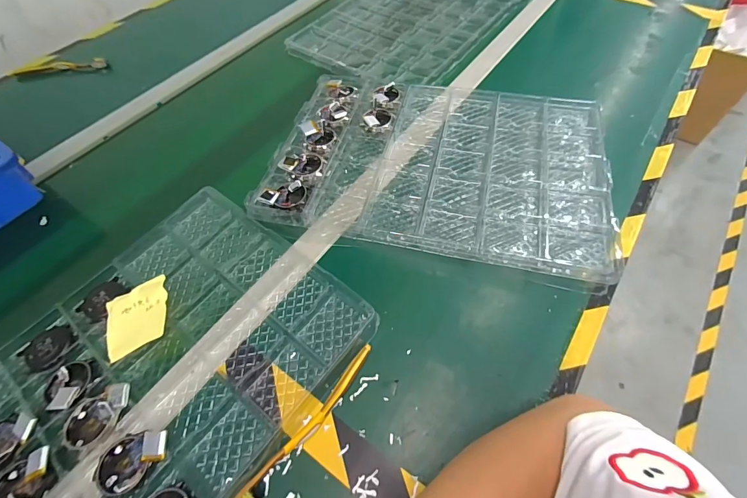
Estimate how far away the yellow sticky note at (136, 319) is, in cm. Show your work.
Edges: (163, 275), (110, 363)
Actual size: about 11.1 cm
Apparent size = sqrt((163 - 110)^2 + (363 - 275)^2) = 103 px
Focal length: about 370 px
Distance = focal length * actual size / apparent size = 370 * 11.1 / 103 = 39.9 cm
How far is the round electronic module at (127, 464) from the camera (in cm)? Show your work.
Edges: (166, 430), (102, 494)
Actual size: about 7.9 cm
Apparent size = sqrt((166 - 102)^2 + (494 - 430)^2) = 91 px
Distance = focal length * actual size / apparent size = 370 * 7.9 / 91 = 32.1 cm
